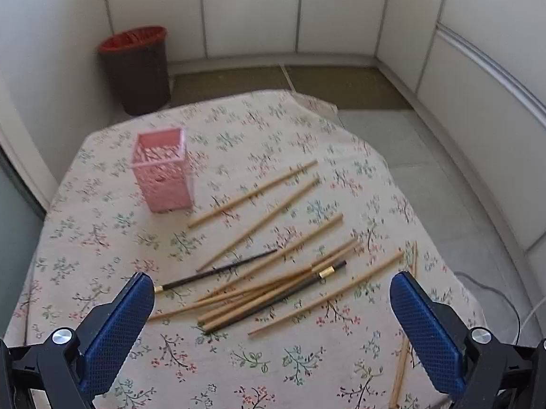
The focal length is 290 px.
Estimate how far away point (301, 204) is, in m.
0.48
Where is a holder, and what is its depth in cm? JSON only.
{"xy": [162, 176], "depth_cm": 41.4}
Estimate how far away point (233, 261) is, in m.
0.40
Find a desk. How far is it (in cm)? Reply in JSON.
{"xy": [94, 264], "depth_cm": 38.5}
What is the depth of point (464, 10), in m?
0.64
